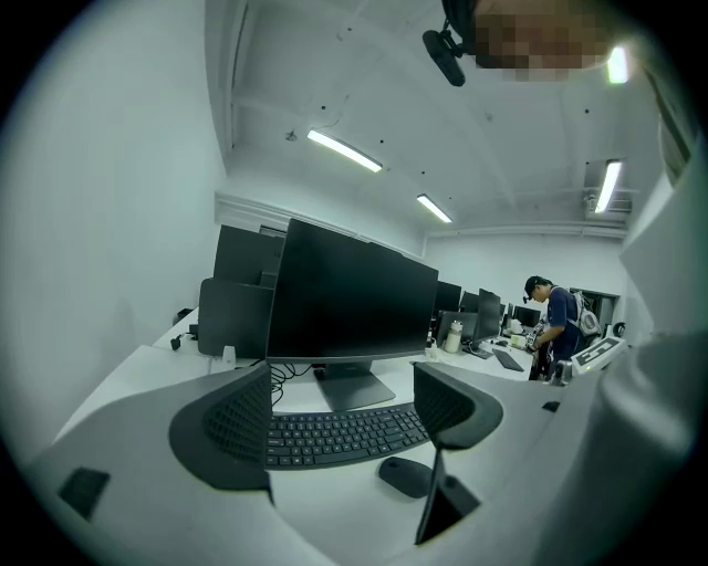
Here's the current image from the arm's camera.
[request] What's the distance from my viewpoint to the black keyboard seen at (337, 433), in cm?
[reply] 27.0
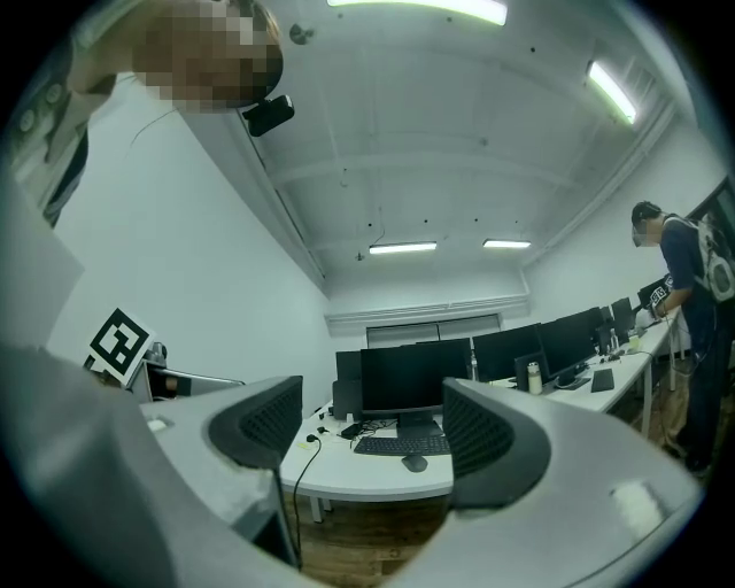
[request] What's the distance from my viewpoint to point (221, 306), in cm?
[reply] 104.2
